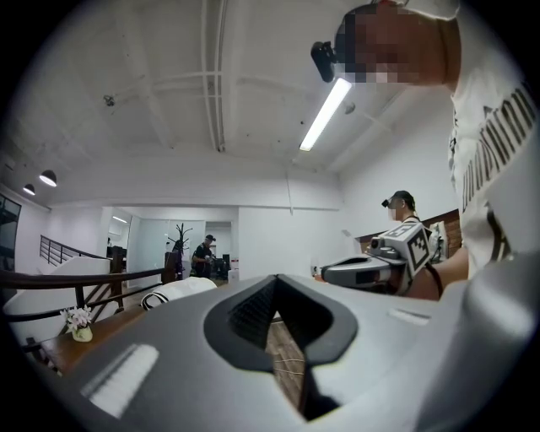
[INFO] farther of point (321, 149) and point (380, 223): point (321, 149)
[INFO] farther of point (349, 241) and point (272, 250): point (349, 241)
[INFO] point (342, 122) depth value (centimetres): 189
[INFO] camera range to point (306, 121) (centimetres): 202
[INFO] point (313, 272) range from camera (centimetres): 231
